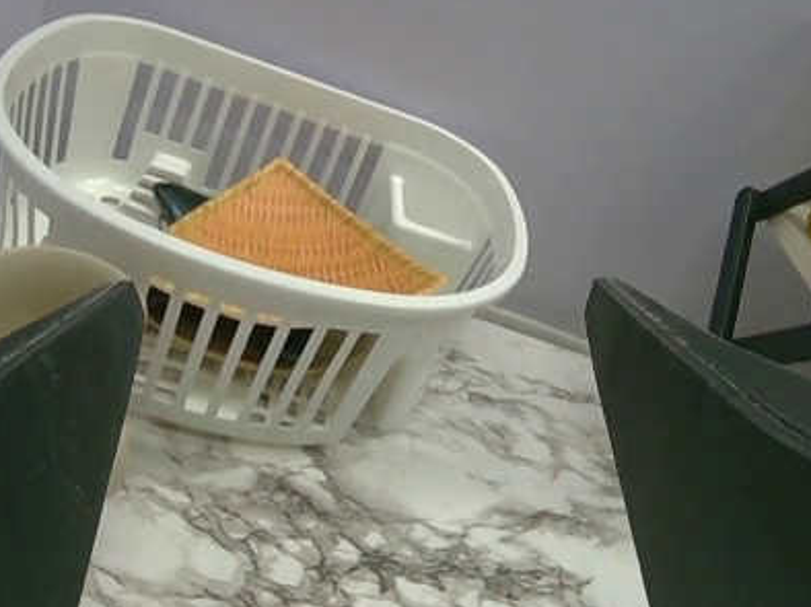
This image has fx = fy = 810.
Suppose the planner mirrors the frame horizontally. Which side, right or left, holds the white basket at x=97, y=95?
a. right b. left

a

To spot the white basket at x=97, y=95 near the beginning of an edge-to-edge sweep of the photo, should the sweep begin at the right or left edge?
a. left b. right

a

